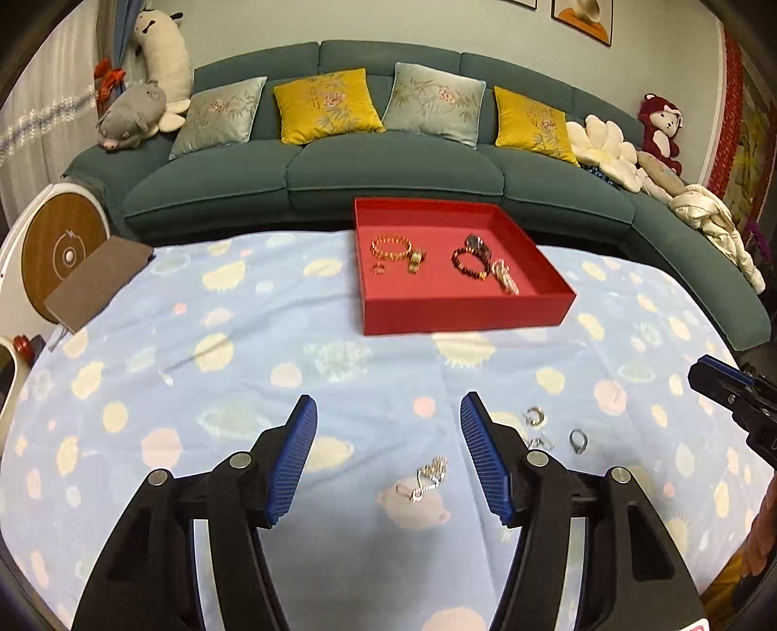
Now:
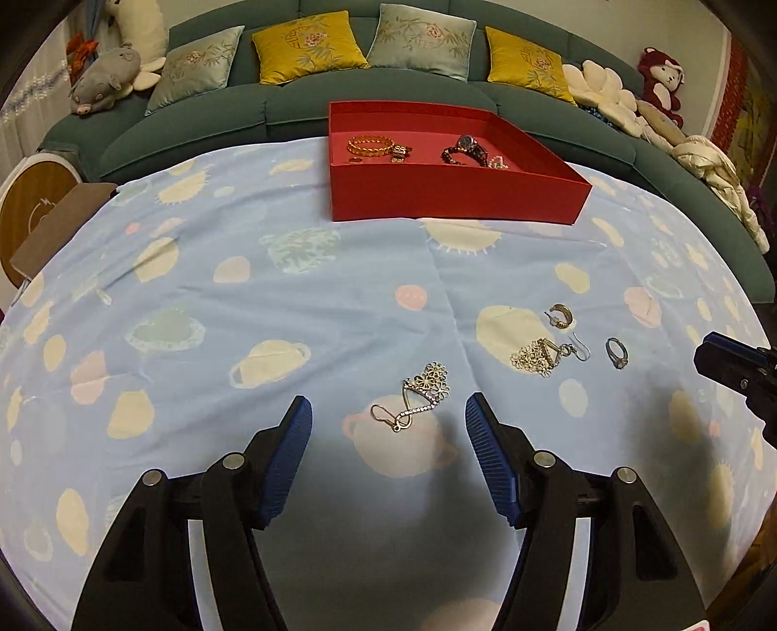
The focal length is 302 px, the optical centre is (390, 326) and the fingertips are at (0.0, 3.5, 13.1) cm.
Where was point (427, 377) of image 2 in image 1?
[434, 466]
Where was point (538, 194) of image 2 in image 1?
[529, 307]
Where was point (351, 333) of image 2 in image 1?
[383, 435]
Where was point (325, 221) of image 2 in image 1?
[357, 335]
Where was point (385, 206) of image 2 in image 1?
[405, 324]
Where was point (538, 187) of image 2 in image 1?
[529, 302]
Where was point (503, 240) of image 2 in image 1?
[496, 354]
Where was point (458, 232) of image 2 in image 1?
[462, 349]
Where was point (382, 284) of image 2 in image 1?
[404, 396]
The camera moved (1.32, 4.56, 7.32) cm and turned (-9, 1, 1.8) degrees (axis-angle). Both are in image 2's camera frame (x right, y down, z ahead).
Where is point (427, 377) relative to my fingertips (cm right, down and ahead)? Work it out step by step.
Same point in image 1: (434, 466)
Lens distortion: too large to triangulate
Depth ≈ 15.3 cm
Right of the camera = (x − centre x) × depth / focal length = (427 − 390) × 15.3 / 302 = 1.9 cm
Down from the camera = (y − centre y) × depth / focal length = (377 − 326) × 15.3 / 302 = 2.6 cm
Offset = (right, down, depth) − fingertips = (1.9, 2.6, 15.3) − (0.0, 3.5, 13.1) = (1.9, -0.9, 2.2) cm
Would the fingertips close on that exact spot? no
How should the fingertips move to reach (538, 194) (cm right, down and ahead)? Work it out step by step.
Same point in image 1: (529, 307)
Lens distortion: too large to triangulate
Depth ≈ 22.3 cm
Right of the camera ≈ 13.0 cm
Down from the camera ≈ -11.6 cm
Offset = (right, down, depth) − fingertips = (13.0, -11.6, 22.3) − (0.0, 3.5, 13.1) = (13.0, -15.1, 9.2) cm
Would the fingertips close on that exact spot? no
